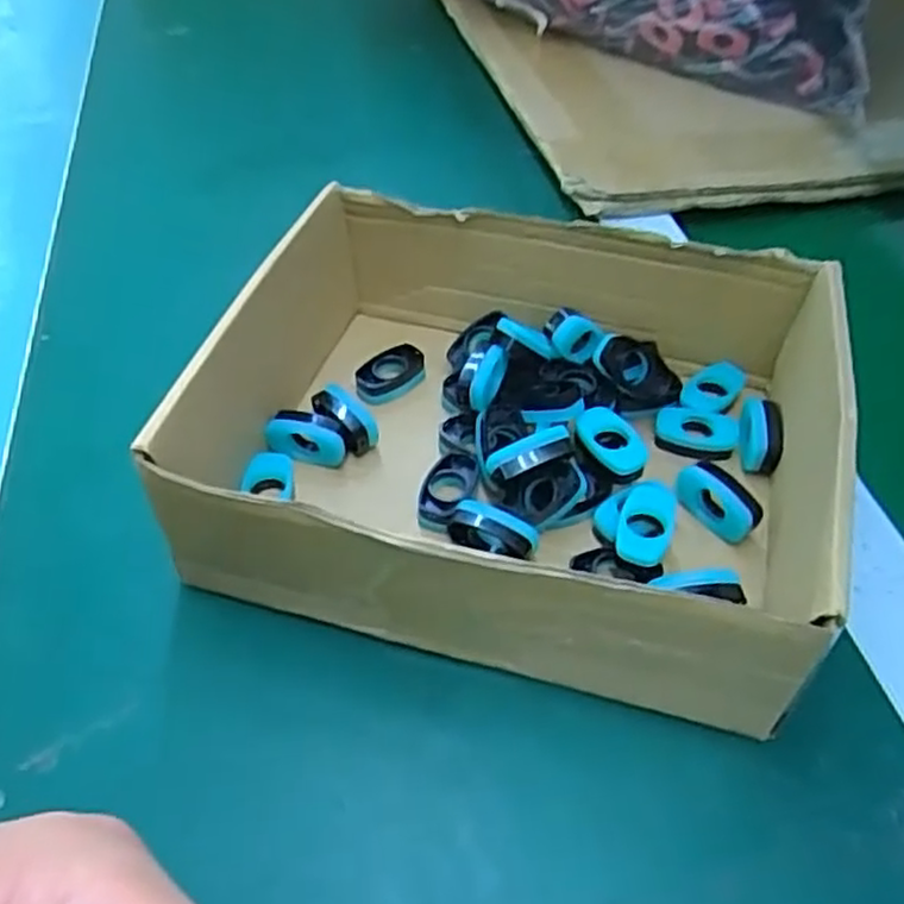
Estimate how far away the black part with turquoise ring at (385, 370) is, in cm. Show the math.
Edges: (356, 391), (424, 357)
Physical size: about 3.3 cm
Apparent size = sqrt((424 - 356)^2 + (391 - 357)^2) = 76 px
Focal length: about 830 px
Depth = focal length * physical size / apparent size = 830 * 3.3 / 76 = 36.0 cm
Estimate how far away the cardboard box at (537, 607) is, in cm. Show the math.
Edges: (132, 439), (842, 630)
Physical size: about 27.0 cm
Apparent size = sqrt((842 - 132)^2 + (630 - 439)^2) = 735 px
Depth = focal length * physical size / apparent size = 830 * 27.0 / 735 = 30.5 cm
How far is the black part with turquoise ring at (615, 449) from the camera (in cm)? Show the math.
Edges: (581, 412), (642, 473)
Physical size: about 3.3 cm
Apparent size = sqrt((642 - 581)^2 + (473 - 412)^2) = 86 px
Depth = focal length * physical size / apparent size = 830 * 3.3 / 86 = 31.8 cm
